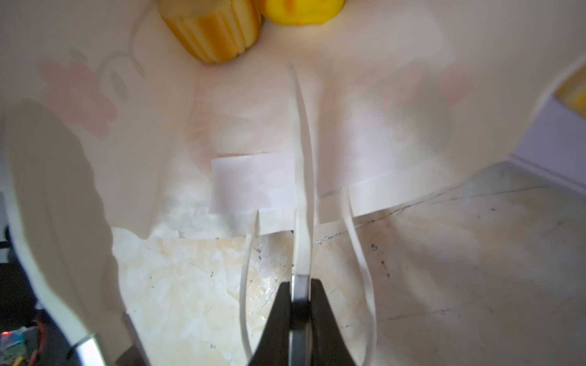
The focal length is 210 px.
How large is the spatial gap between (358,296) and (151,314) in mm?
182

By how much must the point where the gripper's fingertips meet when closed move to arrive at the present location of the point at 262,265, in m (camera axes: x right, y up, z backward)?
(-0.025, -0.013, -0.065)

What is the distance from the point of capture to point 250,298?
0.157m

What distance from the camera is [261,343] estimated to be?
6.2cm

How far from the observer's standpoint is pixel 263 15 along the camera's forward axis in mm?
187

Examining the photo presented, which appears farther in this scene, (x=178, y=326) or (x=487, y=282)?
(x=178, y=326)

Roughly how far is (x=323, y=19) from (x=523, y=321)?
0.732 feet

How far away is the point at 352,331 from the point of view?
130mm

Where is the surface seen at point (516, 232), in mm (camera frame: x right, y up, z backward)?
(123, -28, -115)

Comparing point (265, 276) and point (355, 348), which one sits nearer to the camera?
point (355, 348)

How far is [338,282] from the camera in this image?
5.48 inches

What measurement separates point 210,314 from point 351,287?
115 millimetres

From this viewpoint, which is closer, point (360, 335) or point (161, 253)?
point (360, 335)

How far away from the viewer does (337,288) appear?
0.455 ft

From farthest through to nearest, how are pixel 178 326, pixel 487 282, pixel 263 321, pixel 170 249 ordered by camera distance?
pixel 170 249, pixel 178 326, pixel 263 321, pixel 487 282

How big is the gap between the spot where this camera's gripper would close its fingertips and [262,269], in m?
0.071

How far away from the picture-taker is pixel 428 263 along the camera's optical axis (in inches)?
4.92

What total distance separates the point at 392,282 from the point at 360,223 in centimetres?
3.8

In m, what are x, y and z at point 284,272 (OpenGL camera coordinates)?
(-0.009, -0.065, -0.153)

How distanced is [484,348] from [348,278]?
74 millimetres

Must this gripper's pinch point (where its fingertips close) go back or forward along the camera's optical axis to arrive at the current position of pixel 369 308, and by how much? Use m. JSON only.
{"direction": "forward", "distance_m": 0.036}

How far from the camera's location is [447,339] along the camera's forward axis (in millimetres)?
114

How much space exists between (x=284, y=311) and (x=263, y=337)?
11 mm

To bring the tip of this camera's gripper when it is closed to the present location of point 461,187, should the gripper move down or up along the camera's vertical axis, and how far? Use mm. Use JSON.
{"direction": "up", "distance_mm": 46}

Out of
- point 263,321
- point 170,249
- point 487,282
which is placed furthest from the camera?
point 170,249

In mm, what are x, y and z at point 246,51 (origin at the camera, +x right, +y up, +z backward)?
(-47, 111, -190)

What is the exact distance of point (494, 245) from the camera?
0.117 meters
